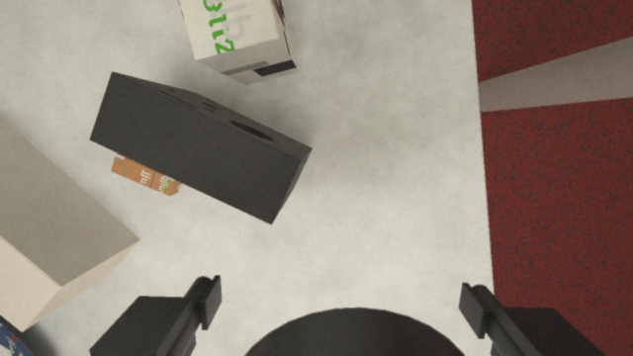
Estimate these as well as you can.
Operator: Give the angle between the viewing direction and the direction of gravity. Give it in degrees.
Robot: 10 degrees.
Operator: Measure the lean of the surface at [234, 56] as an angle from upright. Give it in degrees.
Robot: 0 degrees.
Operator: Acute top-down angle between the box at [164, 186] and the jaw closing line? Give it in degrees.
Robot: 22 degrees.
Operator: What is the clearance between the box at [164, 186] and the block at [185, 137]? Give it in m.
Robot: 0.03 m.
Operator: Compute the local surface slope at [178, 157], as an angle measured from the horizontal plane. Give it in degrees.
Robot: 0 degrees.
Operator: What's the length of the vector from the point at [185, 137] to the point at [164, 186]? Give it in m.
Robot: 0.11 m.
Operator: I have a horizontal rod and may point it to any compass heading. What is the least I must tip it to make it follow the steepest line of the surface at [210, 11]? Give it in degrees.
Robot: 0 degrees.
